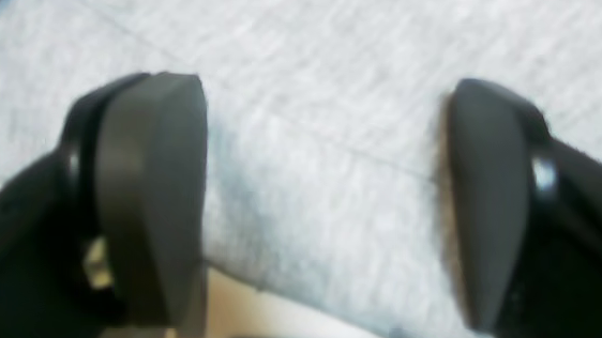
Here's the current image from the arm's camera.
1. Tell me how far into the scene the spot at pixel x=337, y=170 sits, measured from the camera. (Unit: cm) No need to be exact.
12 centimetres.
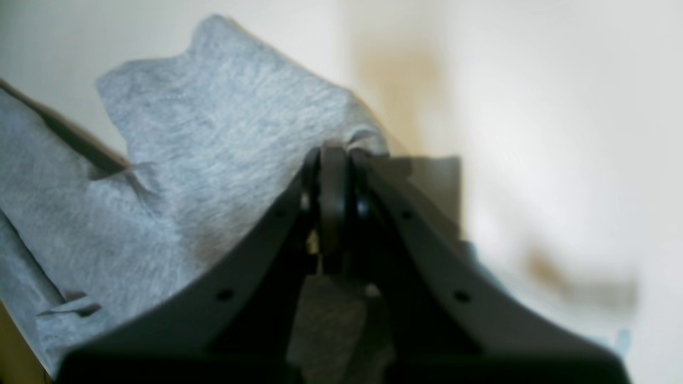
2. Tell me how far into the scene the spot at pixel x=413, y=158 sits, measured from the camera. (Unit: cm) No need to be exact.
12 centimetres.
